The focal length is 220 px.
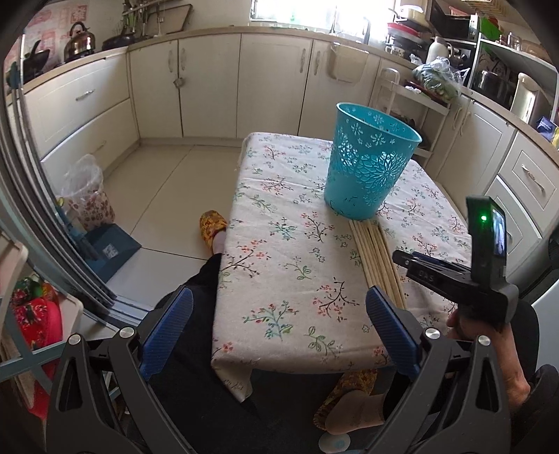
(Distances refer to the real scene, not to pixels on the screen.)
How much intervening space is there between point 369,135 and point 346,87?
99.1 centimetres

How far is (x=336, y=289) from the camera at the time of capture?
24.3 centimetres

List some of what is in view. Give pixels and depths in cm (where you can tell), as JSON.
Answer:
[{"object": "chopsticks", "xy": [375, 258], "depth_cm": 28.1}, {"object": "bin", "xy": [370, 171], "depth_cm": 26.3}, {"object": "plastic bag", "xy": [87, 195]}, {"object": "blue dustpan", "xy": [108, 247], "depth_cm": 68.7}, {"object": "rack", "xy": [43, 354]}]

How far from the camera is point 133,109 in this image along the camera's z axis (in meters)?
1.035

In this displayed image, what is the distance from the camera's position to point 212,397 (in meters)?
0.159

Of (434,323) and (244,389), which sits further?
(434,323)

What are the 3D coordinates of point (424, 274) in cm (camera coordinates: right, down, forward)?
(14.1, 4.6, 16.9)

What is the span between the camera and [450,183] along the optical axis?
792mm

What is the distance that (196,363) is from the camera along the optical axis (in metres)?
0.181

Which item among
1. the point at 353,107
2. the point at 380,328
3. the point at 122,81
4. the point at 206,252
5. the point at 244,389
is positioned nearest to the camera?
the point at 380,328

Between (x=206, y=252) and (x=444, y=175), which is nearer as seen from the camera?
(x=206, y=252)

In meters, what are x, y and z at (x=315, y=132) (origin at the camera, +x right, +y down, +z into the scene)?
(0.222, -0.557, 1.176)

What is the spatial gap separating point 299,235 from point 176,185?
923mm

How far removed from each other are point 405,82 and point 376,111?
0.853 meters

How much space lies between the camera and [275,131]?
3.928 feet

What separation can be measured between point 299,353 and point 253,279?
0.320 ft

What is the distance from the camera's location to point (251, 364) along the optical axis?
0.177 metres

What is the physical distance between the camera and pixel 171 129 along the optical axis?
1.185 metres
